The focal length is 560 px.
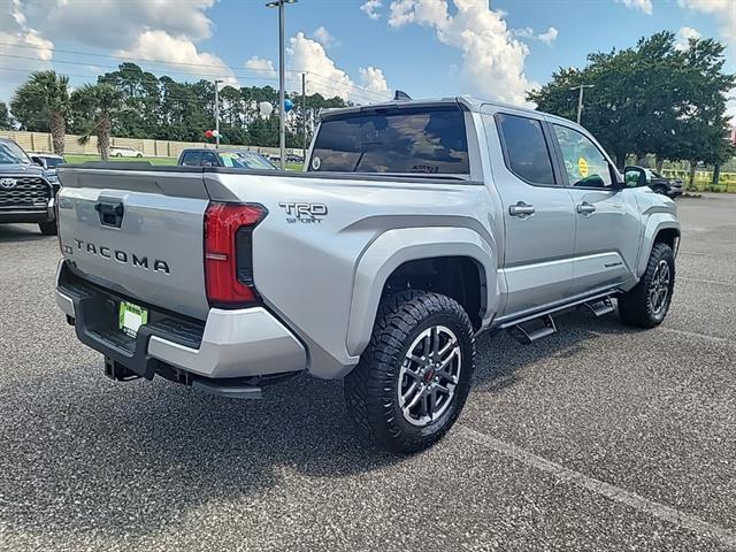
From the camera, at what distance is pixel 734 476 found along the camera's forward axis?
8.87 ft

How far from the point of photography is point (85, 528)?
7.26ft

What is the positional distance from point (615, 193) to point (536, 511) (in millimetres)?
3057

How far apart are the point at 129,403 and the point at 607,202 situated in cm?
378

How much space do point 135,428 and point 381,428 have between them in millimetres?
1402

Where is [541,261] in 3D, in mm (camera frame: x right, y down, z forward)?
(1158, -96, 3742)

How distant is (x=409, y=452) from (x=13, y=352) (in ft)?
10.5

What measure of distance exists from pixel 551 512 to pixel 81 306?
2431 millimetres

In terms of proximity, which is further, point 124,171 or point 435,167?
point 435,167

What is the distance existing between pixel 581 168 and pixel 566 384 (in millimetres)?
1689

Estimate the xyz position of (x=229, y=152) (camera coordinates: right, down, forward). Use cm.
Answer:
(-330, -294, 1332)

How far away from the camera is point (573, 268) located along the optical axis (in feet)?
13.4

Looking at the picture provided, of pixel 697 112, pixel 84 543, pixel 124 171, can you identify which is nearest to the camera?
pixel 84 543

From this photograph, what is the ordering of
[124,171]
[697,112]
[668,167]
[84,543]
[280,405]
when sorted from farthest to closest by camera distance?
[668,167] → [697,112] → [280,405] → [124,171] → [84,543]

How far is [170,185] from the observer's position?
7.46ft

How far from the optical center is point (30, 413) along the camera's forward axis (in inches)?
126

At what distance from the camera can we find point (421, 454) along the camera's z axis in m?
2.86

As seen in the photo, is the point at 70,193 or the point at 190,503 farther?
the point at 70,193

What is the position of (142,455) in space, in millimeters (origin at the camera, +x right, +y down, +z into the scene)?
(-1117, 890, 2766)

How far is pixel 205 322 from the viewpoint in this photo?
2.32 m

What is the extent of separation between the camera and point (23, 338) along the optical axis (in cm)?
453

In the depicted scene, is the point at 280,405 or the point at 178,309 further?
the point at 280,405

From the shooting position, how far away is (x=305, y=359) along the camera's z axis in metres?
2.41
